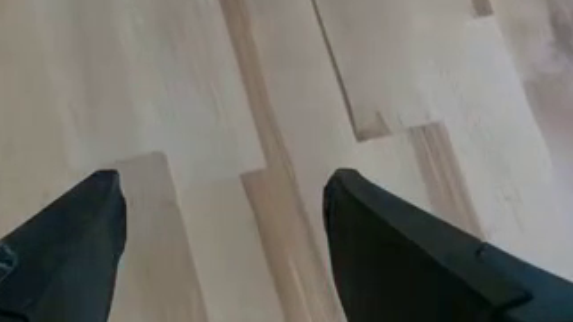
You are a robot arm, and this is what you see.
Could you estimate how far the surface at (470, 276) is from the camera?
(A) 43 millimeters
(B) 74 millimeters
B
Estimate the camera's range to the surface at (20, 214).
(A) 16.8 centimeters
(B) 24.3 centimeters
B
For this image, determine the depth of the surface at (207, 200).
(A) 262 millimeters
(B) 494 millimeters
A
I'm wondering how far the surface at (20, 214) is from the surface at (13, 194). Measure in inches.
0.4 inches
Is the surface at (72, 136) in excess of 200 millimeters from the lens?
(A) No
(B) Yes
B
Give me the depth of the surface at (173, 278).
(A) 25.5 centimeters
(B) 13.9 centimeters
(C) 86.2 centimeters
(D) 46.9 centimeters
A
